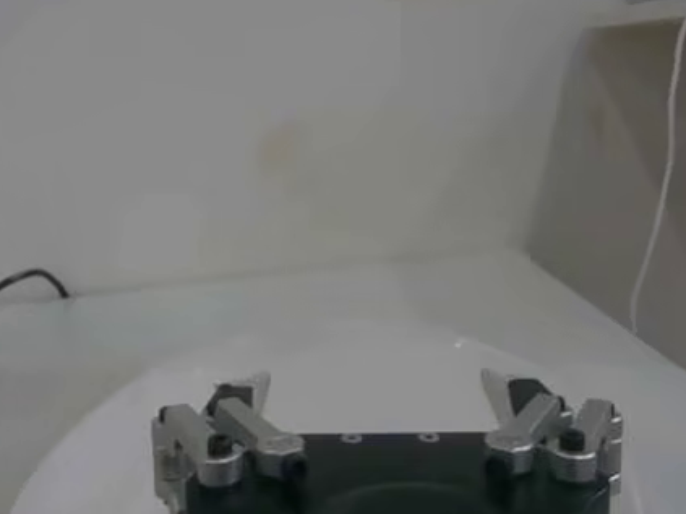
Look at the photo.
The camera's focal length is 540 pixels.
whether the point at 359,462 is farther from the viewer than the point at 347,59 Nope
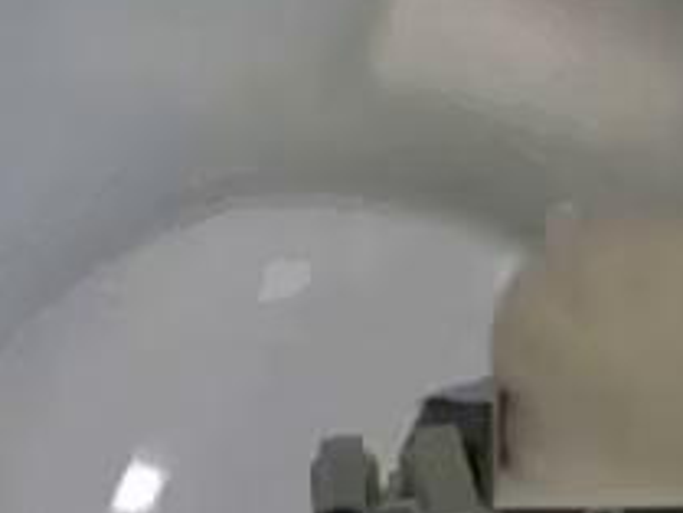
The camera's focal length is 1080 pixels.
whether the point at 619,70 is farther from the viewer than the point at 367,413 Nope
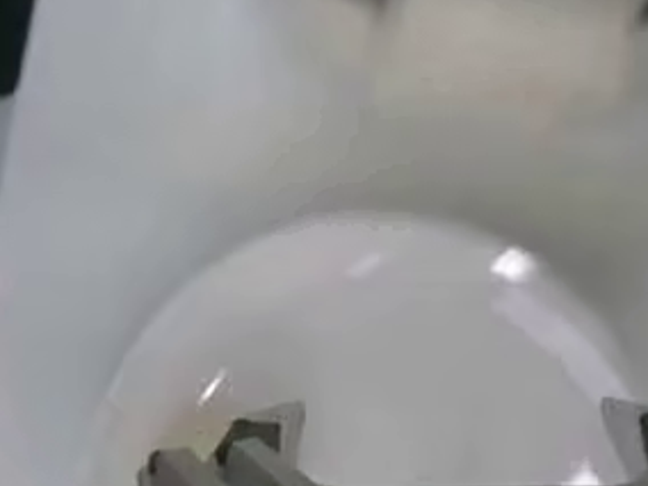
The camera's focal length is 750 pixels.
whether the point at 457,17 is farther from the viewer than the point at 274,295 Nope
